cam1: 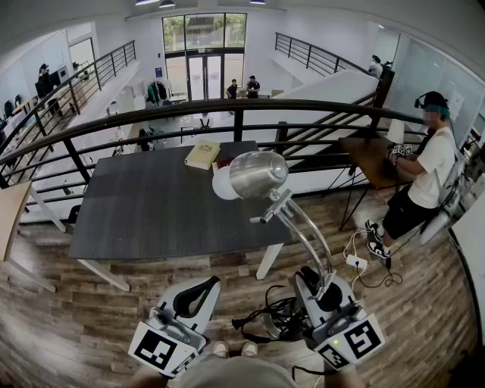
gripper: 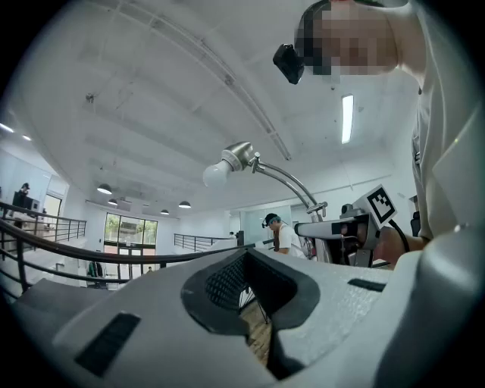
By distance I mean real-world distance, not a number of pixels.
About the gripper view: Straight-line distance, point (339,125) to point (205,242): 7.53m.
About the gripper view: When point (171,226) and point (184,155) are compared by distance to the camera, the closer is point (184,155).
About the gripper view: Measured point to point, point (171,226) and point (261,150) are 8.86m apart.
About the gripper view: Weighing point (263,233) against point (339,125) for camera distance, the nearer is point (339,125).
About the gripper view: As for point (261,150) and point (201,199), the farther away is point (201,199).
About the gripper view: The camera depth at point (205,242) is 5.88m.
